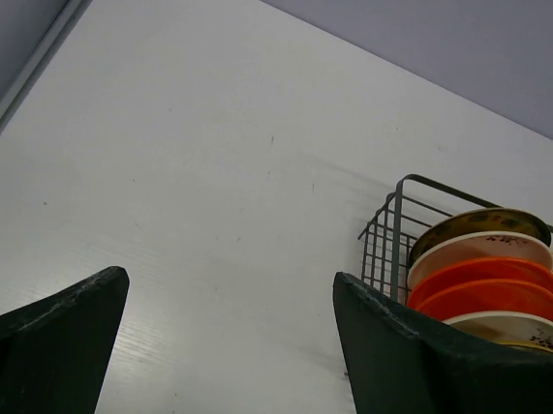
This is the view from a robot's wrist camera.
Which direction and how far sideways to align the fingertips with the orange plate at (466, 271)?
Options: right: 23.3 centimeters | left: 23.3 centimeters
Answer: right: 23.3 centimeters
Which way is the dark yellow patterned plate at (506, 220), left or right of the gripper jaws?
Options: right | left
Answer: right
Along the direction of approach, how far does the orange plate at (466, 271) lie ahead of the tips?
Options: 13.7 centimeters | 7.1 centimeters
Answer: 13.7 centimeters
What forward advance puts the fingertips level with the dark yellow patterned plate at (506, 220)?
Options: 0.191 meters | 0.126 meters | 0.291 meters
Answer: 0.191 meters
